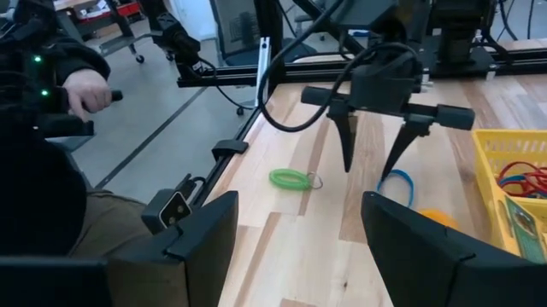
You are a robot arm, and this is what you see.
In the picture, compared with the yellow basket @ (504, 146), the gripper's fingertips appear lower.
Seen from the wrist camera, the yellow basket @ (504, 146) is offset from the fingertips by 25.2 cm right.
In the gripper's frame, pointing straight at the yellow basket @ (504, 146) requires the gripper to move down.
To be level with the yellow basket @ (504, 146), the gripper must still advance 20.2 cm.
